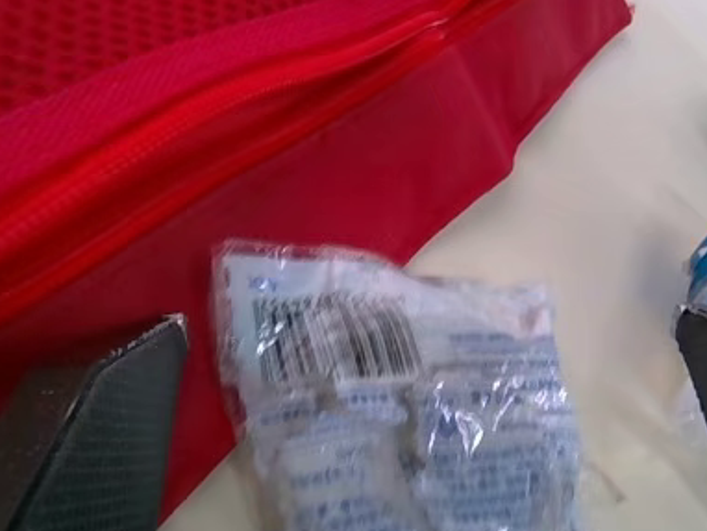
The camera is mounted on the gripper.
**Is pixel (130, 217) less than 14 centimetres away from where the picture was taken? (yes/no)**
Yes

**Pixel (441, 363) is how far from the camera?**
11.7 centimetres

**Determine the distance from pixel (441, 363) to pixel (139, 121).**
5.9 centimetres

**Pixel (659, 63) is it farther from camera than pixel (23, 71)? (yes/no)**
Yes

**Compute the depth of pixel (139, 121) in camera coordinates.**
9.9 centimetres

